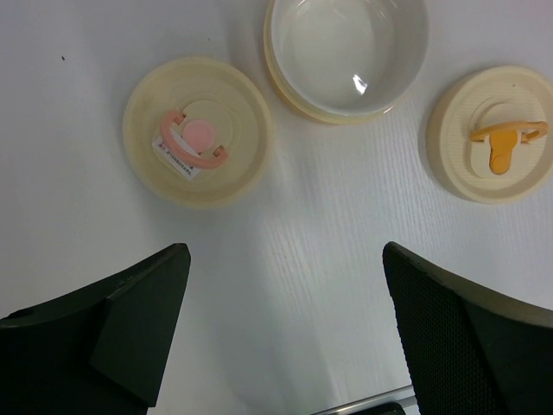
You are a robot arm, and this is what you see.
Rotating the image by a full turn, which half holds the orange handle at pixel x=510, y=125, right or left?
right
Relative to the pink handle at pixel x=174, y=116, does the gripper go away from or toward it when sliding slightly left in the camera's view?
toward
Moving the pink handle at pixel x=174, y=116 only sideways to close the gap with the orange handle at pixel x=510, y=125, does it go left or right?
right
